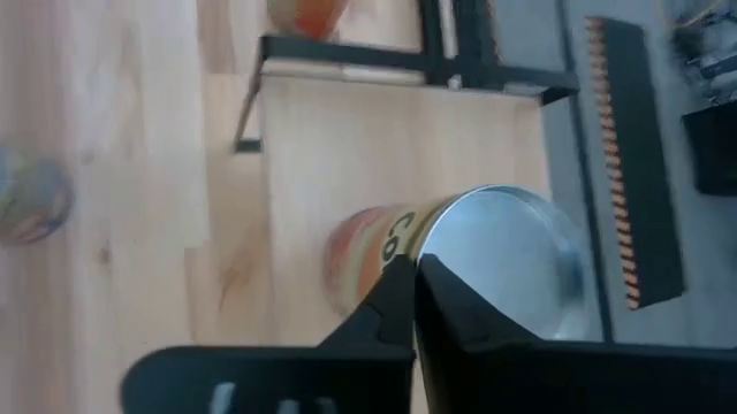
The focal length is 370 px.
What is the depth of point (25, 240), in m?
0.257
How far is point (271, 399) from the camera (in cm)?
3.6
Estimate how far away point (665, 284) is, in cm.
183.7
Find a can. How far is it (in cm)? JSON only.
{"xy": [29, 211], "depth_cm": 23.7}
